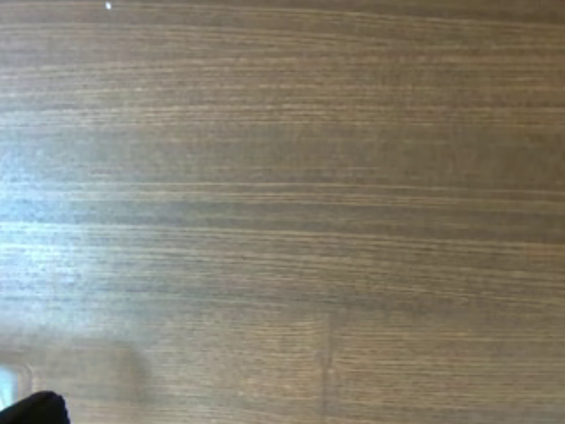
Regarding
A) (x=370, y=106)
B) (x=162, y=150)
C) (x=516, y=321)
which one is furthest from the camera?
(x=162, y=150)

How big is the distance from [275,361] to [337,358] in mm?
34

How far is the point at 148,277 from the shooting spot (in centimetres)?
33.4

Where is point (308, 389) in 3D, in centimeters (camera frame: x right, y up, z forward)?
(1.5, -9.7, 31.1)

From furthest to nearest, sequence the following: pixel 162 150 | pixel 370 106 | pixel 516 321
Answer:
pixel 162 150, pixel 370 106, pixel 516 321

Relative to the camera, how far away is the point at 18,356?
34.7cm

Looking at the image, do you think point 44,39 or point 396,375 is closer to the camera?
point 396,375

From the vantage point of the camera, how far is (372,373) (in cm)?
30.4

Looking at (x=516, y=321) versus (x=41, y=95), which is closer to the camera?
(x=516, y=321)

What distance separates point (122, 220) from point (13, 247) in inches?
2.69

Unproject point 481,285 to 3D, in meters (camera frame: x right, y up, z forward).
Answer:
(0.107, -0.039, 0.294)

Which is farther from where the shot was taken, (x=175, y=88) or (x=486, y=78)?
(x=175, y=88)

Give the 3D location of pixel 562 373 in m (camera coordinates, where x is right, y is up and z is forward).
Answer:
(0.147, -0.085, 0.283)

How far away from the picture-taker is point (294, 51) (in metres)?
0.32

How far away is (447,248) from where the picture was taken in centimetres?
29.9

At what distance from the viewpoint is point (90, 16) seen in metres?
0.35

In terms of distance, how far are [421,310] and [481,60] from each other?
14.0 cm

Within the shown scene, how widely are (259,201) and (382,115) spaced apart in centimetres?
8.3

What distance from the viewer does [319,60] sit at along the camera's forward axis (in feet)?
1.05

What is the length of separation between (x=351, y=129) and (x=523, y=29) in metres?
0.11

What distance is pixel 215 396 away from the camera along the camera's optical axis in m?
0.32

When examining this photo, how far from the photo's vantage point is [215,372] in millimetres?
322

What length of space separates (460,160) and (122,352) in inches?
8.54
